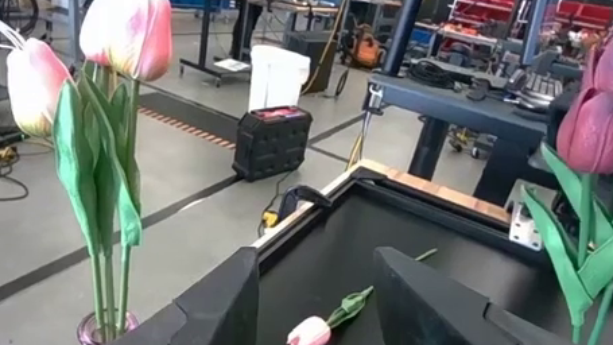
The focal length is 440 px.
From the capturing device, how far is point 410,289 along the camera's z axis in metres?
0.082

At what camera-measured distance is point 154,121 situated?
10.563 ft

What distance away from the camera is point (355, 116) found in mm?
4325

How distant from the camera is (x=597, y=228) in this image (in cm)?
28.4

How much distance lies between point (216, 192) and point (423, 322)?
7.959ft

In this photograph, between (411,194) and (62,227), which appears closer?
(411,194)

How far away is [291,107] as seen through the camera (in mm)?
2818

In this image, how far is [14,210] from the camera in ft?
6.309

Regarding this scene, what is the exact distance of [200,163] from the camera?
2725 mm

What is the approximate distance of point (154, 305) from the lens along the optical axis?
158.1 centimetres

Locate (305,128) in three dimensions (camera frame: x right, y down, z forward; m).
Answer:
(-0.014, -0.276, 2.790)

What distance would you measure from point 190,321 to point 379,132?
385.9 cm

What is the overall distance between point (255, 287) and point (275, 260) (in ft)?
1.656

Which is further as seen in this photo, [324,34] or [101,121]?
[324,34]

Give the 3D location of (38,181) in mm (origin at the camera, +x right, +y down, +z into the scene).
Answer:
(-1407, 45, 2190)

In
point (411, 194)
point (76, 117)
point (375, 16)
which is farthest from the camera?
point (375, 16)

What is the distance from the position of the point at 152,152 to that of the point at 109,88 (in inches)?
105.52

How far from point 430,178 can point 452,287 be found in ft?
8.476

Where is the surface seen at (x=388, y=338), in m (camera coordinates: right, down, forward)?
(0.018, 0.036, 0.095)

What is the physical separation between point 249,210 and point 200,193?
315mm

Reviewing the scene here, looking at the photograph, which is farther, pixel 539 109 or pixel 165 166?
pixel 165 166

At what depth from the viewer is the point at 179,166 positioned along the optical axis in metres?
2.654

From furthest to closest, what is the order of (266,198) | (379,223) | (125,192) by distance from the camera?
(266,198) > (379,223) > (125,192)
